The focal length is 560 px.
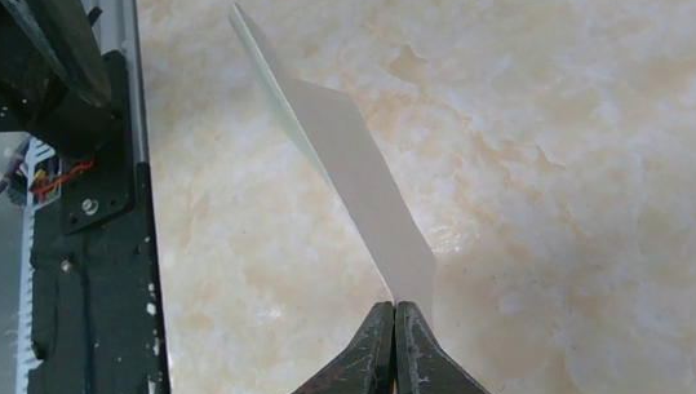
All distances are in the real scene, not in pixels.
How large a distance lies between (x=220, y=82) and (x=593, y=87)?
327 millimetres

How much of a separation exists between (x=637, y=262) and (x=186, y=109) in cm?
40.5

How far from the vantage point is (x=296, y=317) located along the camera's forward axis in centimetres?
39.1

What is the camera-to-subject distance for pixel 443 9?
470 millimetres

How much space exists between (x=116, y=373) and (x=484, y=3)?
40.5 centimetres

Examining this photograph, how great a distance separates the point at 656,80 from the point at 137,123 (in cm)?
44.6

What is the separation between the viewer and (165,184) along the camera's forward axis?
50.2cm

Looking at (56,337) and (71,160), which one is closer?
(56,337)

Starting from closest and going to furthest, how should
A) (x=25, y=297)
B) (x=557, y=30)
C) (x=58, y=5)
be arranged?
(x=58, y=5)
(x=557, y=30)
(x=25, y=297)

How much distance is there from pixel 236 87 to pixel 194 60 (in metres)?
0.071

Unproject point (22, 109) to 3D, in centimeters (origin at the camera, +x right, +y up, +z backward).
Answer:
(-24.9, 6.7, -46.5)

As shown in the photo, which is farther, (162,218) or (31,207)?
(31,207)

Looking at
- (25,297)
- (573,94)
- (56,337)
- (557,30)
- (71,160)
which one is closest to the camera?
(573,94)

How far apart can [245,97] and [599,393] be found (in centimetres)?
37.3

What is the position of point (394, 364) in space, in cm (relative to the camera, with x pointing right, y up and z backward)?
(0.9, -3.3, -10.6)

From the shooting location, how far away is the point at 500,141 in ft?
1.284

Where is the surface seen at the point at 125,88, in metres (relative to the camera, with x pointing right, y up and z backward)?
(-0.211, 0.103, -0.571)

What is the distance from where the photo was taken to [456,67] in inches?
17.20

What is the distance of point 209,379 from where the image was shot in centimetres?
39.7

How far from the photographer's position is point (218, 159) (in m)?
0.491

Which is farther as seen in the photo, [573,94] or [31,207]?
[31,207]

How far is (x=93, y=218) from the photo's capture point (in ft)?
1.645

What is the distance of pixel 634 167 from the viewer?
1.128 feet
